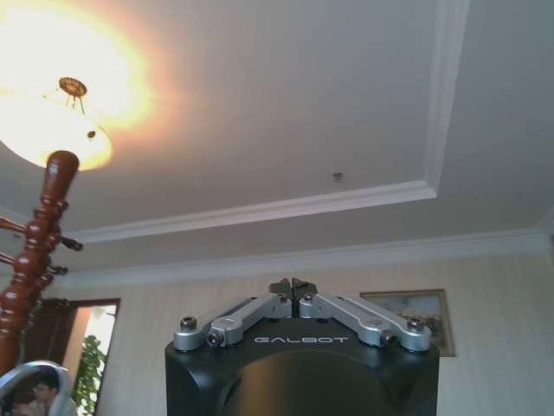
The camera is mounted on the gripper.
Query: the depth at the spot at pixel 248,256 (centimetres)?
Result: 410.9 cm or so.
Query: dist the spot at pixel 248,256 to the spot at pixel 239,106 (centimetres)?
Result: About 239.6 cm, straight-line.
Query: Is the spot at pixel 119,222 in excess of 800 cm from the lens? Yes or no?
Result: no
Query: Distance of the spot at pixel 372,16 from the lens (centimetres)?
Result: That's 150.7 cm.
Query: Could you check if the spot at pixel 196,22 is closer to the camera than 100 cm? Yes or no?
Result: no
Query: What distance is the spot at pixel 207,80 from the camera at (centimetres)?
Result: Roughly 185.5 cm from the viewpoint.
